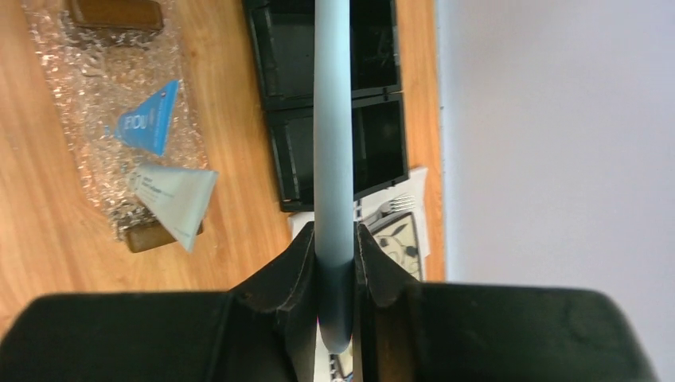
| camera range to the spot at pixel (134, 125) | 23.4 cm |
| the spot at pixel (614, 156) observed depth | 47.0 cm |
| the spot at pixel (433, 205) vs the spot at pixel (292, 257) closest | the spot at pixel (292, 257) |
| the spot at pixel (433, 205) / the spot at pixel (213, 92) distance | 45.5 cm |
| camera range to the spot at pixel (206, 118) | 37.2 cm |
